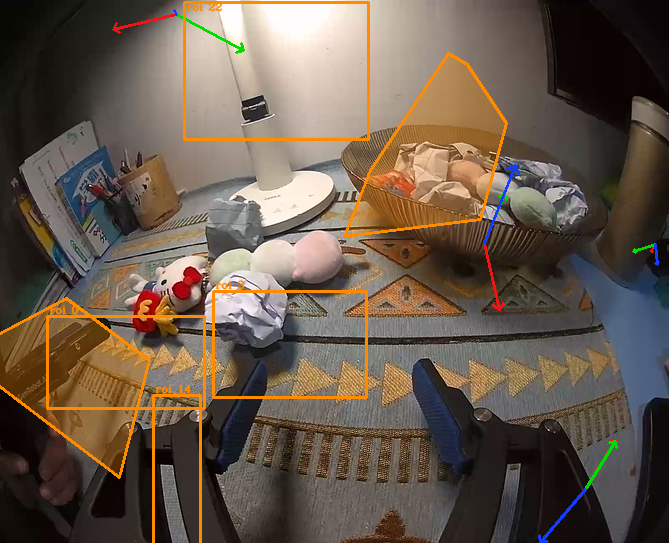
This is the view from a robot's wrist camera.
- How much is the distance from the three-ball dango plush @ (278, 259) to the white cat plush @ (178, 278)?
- 9.0 centimetres.
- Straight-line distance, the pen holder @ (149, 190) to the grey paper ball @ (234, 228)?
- 28.2 centimetres.
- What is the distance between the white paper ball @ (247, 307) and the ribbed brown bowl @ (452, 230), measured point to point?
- 12.8 centimetres.
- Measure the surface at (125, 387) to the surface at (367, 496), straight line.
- 21.3 centimetres.
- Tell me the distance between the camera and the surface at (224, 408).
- 7.9 centimetres.
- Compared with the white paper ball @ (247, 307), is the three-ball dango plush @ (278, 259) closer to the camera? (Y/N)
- N.
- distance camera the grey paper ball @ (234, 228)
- 21.8 centimetres.
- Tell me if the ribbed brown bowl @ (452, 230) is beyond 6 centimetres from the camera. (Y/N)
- Y.
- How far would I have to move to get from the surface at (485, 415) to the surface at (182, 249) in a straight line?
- 35.5 centimetres.
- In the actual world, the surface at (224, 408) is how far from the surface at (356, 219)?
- 23.0 centimetres.
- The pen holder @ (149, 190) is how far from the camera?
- 32.9 centimetres.
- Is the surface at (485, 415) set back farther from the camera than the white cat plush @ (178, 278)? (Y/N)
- N.
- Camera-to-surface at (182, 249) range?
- 29.3 centimetres.
